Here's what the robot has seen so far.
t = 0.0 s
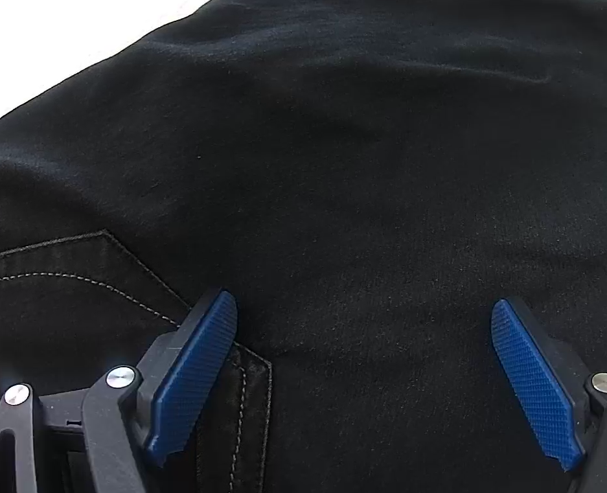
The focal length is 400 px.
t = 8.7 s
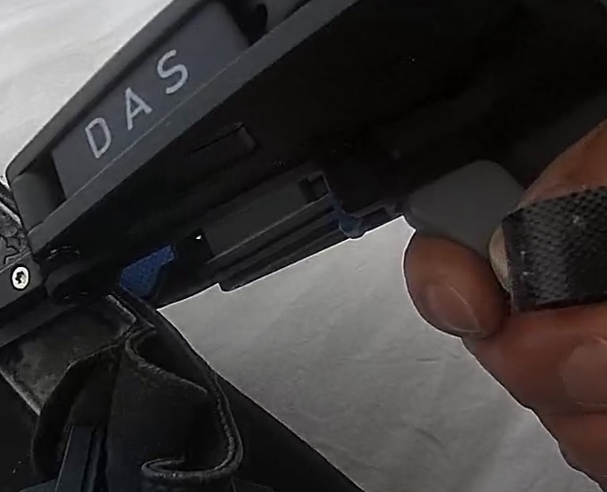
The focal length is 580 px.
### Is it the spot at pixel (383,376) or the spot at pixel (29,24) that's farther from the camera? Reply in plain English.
The spot at pixel (29,24) is the farther one.

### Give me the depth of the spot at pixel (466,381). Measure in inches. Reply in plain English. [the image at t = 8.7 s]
Maybe 8.0 inches.

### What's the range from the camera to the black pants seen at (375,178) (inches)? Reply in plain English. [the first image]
The depth is 5.4 inches.

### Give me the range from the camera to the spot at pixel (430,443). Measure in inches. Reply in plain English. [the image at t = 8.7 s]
It's 7.2 inches away.

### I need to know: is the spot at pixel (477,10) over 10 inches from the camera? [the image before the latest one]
No

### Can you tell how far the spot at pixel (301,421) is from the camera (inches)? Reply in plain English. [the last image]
That's 7.1 inches.

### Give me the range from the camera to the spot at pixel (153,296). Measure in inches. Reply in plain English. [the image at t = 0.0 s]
The spot at pixel (153,296) sits about 5.0 inches away.

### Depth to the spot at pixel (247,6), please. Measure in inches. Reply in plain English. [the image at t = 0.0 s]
I'd say 6.4 inches.

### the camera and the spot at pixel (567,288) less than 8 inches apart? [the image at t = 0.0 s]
Yes

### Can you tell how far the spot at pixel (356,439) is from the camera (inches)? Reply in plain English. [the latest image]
It's roughly 7.0 inches from the lens.

